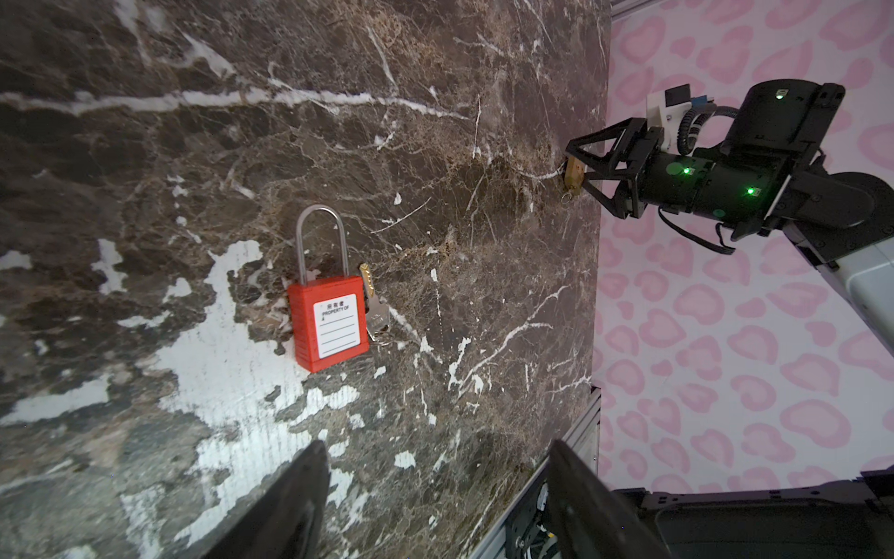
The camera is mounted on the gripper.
Q: Would you say the red padlock at column 328, row 320 is less than 7.2 cm from the gripper's fingertips? (yes/no)
A: no
